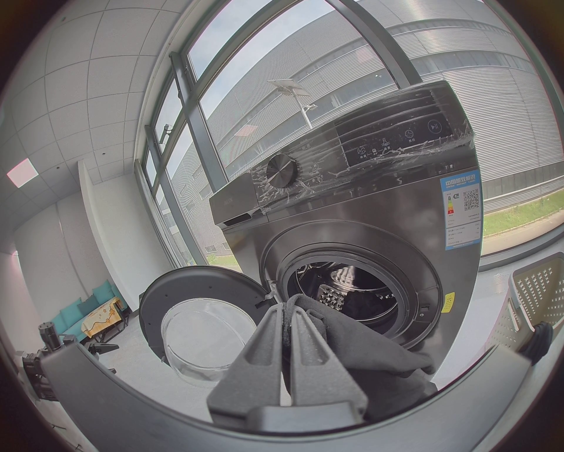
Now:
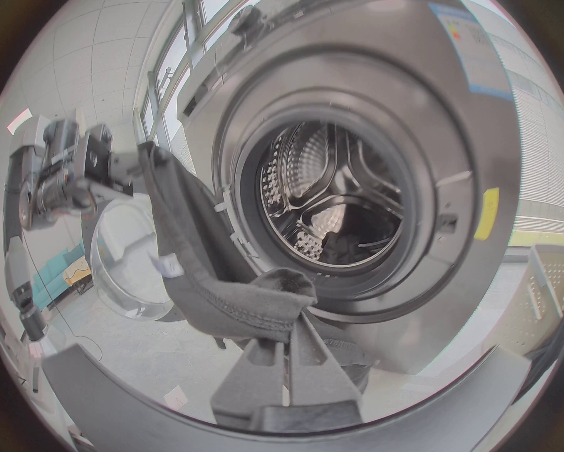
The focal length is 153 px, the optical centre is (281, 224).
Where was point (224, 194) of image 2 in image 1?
[270, 285]
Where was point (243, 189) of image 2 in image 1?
[289, 285]
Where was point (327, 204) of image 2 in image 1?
[343, 264]
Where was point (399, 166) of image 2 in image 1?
[396, 287]
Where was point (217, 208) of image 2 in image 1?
[268, 298]
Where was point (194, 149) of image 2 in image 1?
[237, 251]
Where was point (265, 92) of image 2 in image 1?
[308, 238]
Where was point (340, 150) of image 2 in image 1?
hidden
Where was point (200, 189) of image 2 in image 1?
[256, 289]
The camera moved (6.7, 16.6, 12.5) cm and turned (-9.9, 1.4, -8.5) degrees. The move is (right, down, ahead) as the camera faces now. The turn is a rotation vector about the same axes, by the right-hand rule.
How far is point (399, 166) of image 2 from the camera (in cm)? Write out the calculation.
Same point in image 1: (396, 287)
Lens distortion: too large to triangulate
Depth by eye ≈ 12.9 cm
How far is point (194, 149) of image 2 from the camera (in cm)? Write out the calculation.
Same point in image 1: (237, 251)
Lens distortion: too large to triangulate
Depth by eye ≈ 32.3 cm
